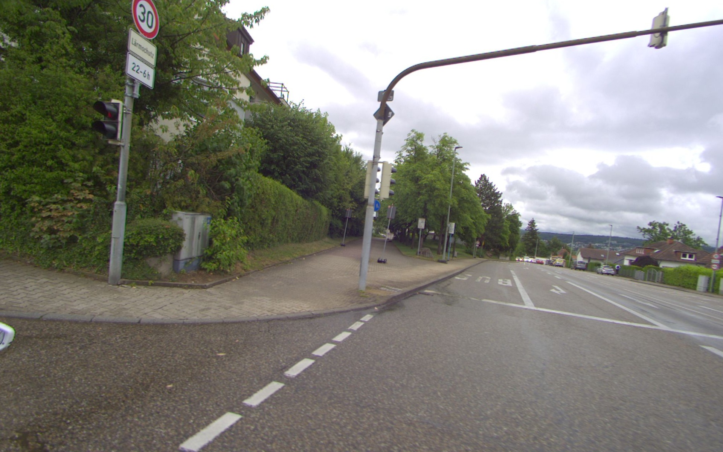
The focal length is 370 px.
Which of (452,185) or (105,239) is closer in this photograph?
(105,239)

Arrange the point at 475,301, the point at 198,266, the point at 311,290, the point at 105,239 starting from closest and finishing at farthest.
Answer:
the point at 105,239, the point at 198,266, the point at 311,290, the point at 475,301

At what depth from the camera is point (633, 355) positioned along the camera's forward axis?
6.37 metres

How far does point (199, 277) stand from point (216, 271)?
525mm

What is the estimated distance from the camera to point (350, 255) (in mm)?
22312

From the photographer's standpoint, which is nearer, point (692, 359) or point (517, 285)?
point (692, 359)

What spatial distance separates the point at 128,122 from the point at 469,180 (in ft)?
89.0

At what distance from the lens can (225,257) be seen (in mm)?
7463

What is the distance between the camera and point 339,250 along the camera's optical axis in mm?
25107

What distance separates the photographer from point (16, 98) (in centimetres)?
630

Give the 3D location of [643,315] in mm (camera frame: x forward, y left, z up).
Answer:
(11914, -8983, -2432)

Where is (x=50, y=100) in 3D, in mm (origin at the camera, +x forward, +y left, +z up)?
(6614, 5570, 2324)

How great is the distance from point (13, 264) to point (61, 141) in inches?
87.0

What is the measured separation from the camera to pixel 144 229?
20.4 feet

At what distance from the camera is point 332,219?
31.9 m

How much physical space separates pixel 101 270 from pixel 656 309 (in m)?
17.5

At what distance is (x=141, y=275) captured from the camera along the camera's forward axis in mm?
6195

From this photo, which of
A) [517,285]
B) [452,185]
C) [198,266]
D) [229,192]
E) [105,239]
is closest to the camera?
[105,239]

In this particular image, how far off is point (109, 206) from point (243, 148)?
10.6 ft

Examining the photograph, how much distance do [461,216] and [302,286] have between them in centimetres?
3018

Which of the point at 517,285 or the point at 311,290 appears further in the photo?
the point at 517,285

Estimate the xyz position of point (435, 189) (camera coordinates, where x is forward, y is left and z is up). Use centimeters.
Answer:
(2843, -551, 344)

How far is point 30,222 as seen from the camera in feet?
20.9
